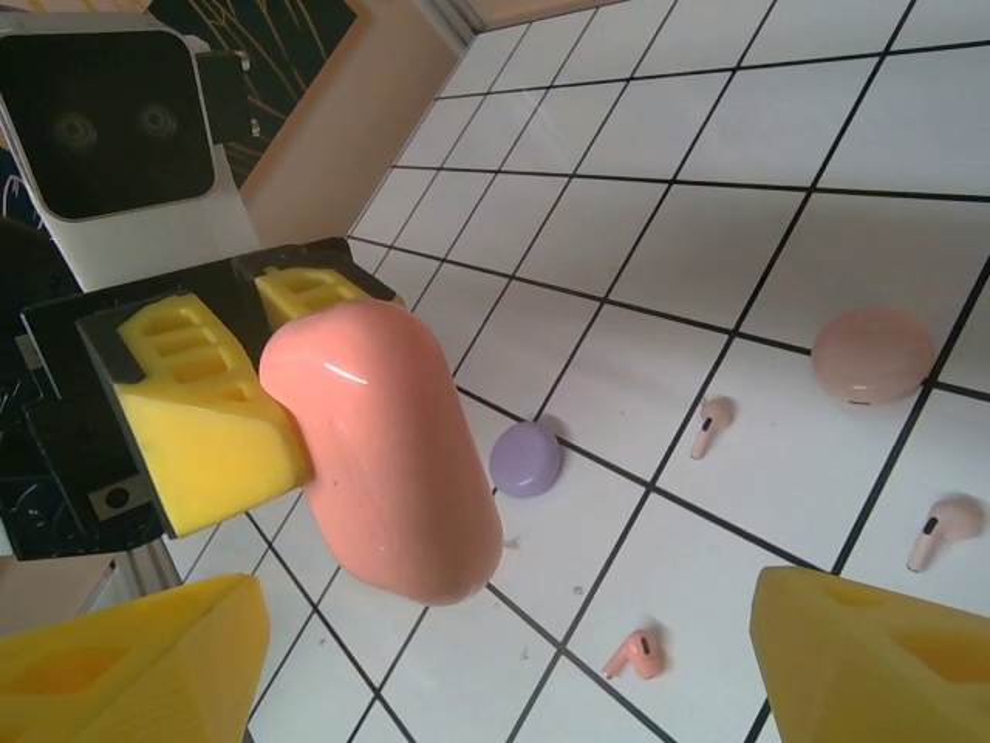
Suppose a half-photo thumbnail must exclude the earbuds near (712, 424). Which half, left or right, should it show?
a) right
b) left

b

If a curtain were drawn across the photo starting from the right edge, would the pale pink case near (873, 352) be hidden before the centre is?
a) no
b) yes

b

